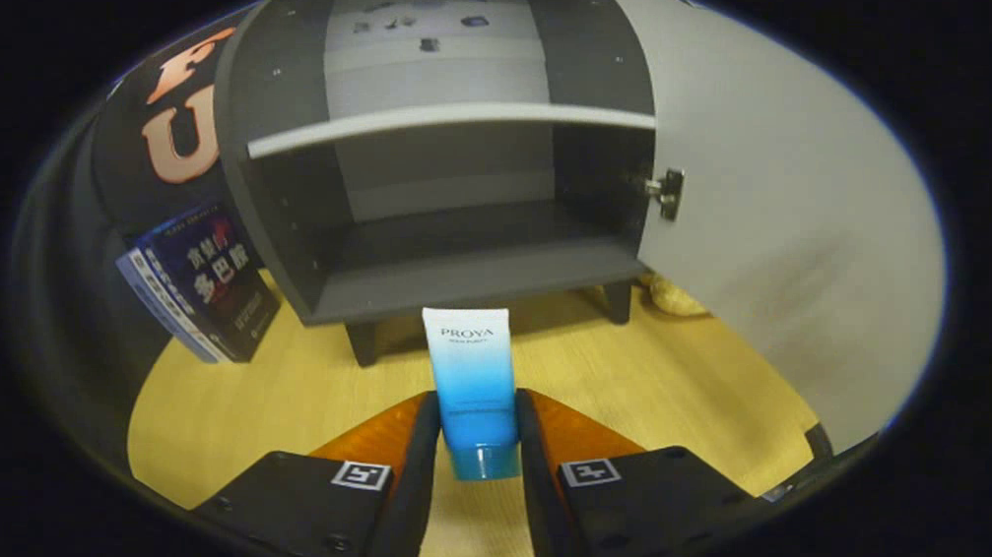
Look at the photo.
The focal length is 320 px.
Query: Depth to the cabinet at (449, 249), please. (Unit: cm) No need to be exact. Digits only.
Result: 50
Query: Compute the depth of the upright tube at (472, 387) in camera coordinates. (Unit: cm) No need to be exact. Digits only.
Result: 14
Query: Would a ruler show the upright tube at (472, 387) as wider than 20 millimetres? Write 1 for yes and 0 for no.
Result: 1
